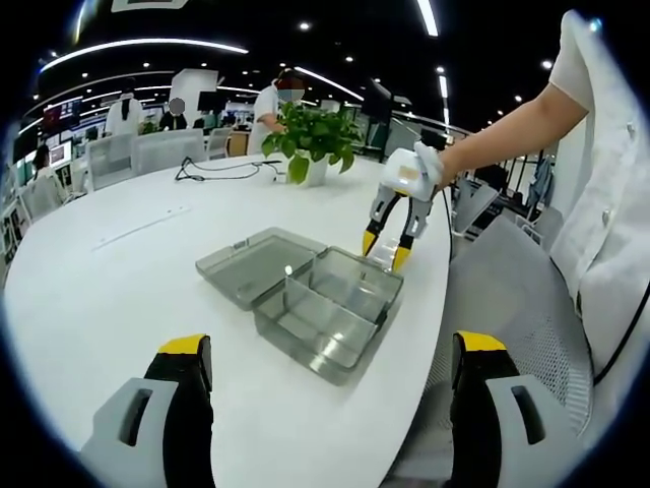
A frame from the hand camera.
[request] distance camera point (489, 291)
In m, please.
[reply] 0.243 metres
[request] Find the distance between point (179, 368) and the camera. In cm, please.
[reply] 6.0 centimetres
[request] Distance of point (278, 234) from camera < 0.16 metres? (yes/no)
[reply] no
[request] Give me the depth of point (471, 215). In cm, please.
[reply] 114.9 centimetres
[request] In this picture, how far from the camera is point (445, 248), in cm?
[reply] 48.0 centimetres
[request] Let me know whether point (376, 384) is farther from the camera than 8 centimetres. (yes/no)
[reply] yes
